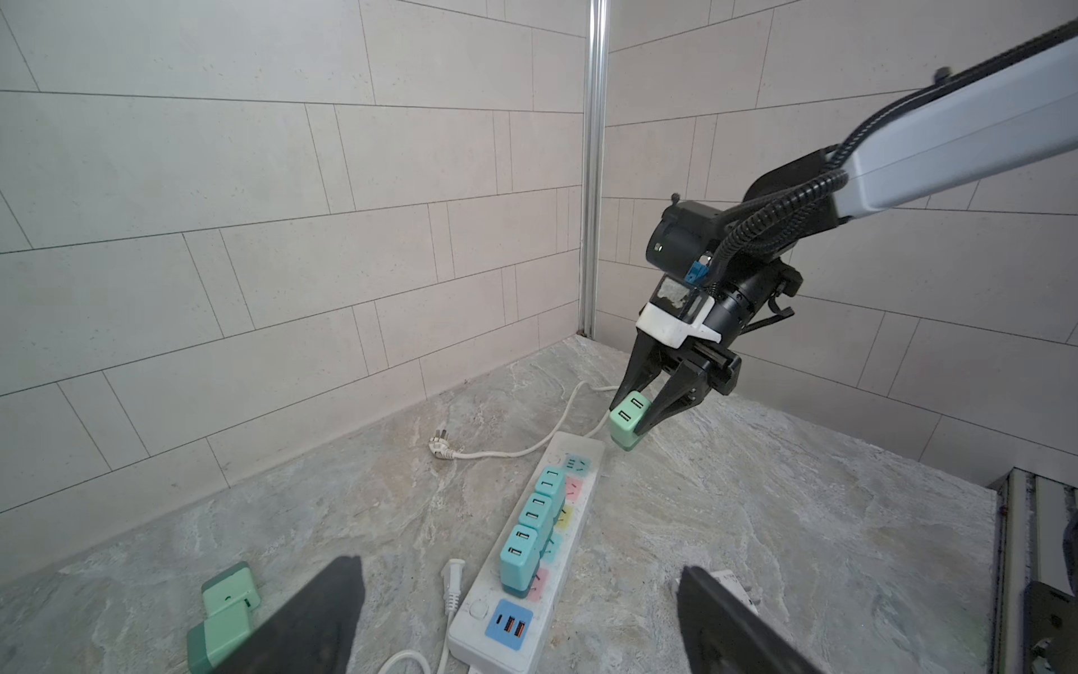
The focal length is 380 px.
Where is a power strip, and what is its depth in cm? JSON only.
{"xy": [499, 647], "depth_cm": 32.0}
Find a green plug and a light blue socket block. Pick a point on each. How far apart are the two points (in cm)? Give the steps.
Green plug: at (626, 415), depth ~ 36.7 cm
Light blue socket block: at (522, 549), depth ~ 34.6 cm
Offset across the image ~ 15.0 cm
Depth offset = 36.7 - 34.6 = 2.1 cm
Straight-line distance = sqrt(offset across the image**2 + depth offset**2) = sqrt(15.0**2 + 2.1**2) = 15.1 cm
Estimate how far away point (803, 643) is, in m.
0.34
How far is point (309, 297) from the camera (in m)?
0.57
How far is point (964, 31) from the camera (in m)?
0.43
